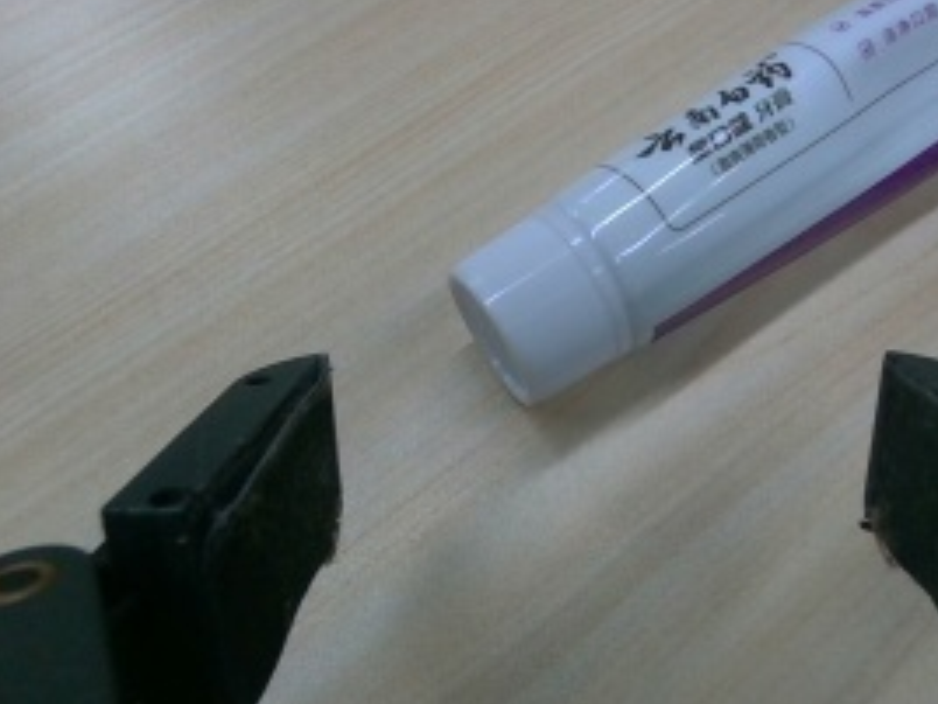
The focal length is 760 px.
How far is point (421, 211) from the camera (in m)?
0.16
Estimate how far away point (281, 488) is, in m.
0.08
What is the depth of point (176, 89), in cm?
17.6
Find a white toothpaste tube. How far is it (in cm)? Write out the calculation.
Location: (834, 117)
Opposite edges: (813, 28), (914, 188)
Size in pixels = sqrt((914 - 813)^2 + (188 - 28)^2) = 189 px
Actual size: about 3.5 cm
Depth = focal length * actual size / size in pixels = 760 * 3.5 / 189 = 14.1 cm
